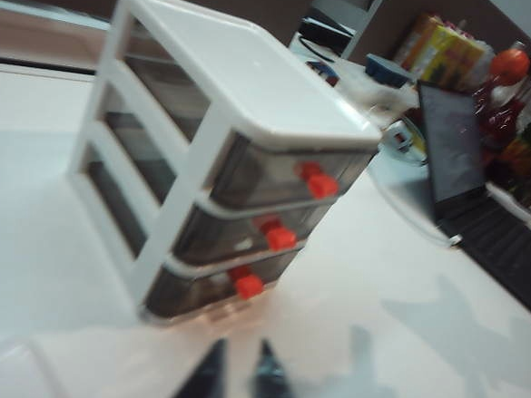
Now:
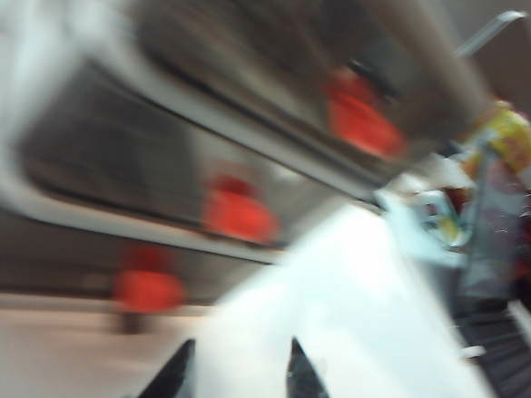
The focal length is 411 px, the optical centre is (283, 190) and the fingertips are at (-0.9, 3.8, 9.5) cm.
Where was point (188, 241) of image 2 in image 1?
[257, 258]
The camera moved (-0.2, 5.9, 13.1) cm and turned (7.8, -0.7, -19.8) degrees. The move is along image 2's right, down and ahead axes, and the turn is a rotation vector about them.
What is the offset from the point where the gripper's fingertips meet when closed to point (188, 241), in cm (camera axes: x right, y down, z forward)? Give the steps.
Match in image 1: (257, 258)
Lens distortion: small
With the camera's turn undone = (257, 258) rotated by (-7.8, 0.7, 19.8) degrees = (229, 303)
Disparity in y = 303 - 241 = 62 px
Pixels from centre = 303 - 190 = 113 px
Depth = (focal length * move down - pixels from centre * move ahead) / disparity = (411 * 5.9 - 113 * 13.1) / 62 = (2424.9 - 1480.3) / 62 = 944.6 / 62 = 15.2 cm
Right of the camera = (x - centre x) * depth / focal length = (188 - 283) * 15.2 / 411 = -3.5 cm
Down from the camera = (y - centre y) * depth / focal length = (241 - 190) * 15.2 / 411 = 1.9 cm
Offset = (right, down, depth) - fingertips = (-3.5, 1.9, 15.2) - (-0.9, 3.8, 9.5) = (-2.6, -1.9, 5.7) cm
Between the fingers? no
